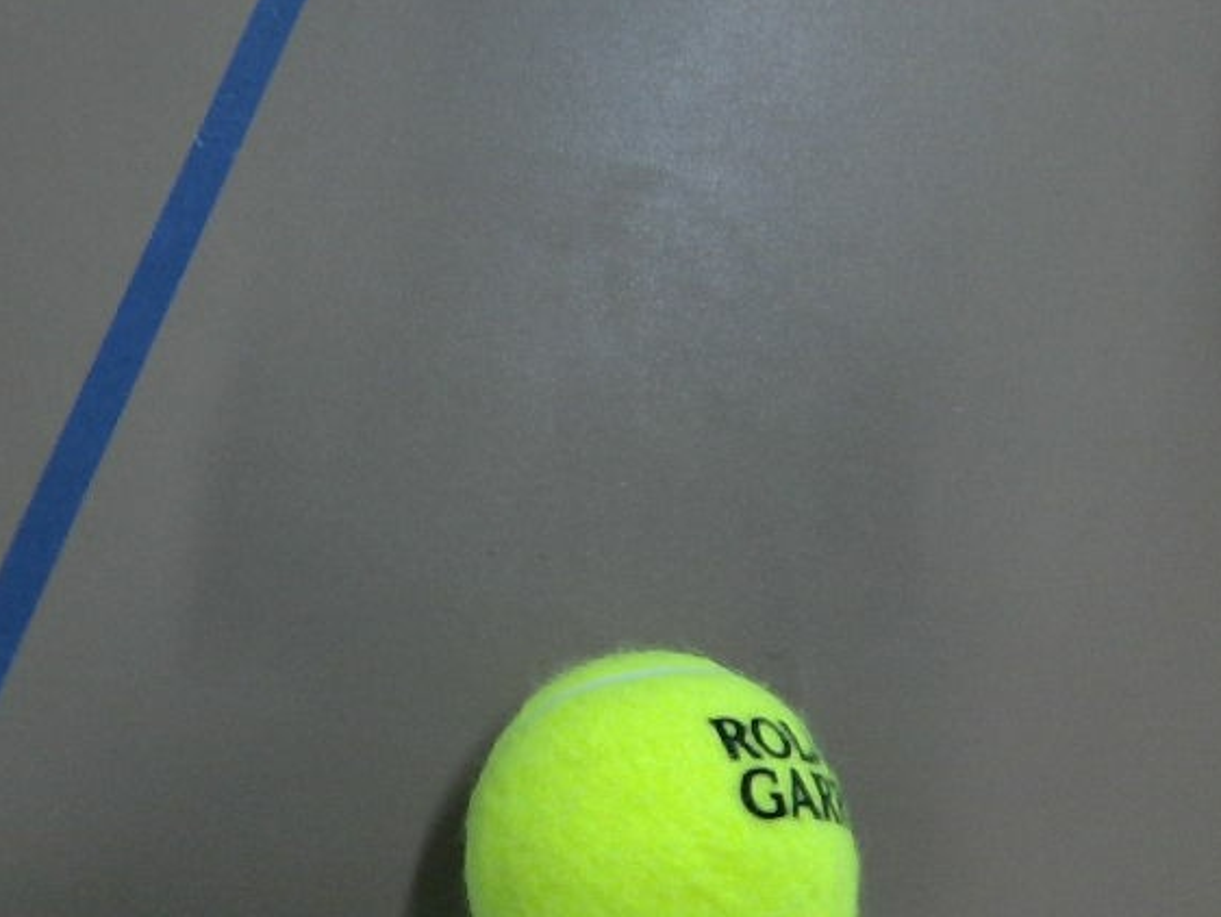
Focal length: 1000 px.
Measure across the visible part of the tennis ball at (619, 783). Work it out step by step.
Actual size ~ 6.3 cm
Edge pixels: (476, 783), (837, 783)
Apparent size = 837 - 476 = 361 px
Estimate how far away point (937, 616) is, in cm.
22.8
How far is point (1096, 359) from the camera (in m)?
0.244
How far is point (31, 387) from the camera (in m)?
0.215
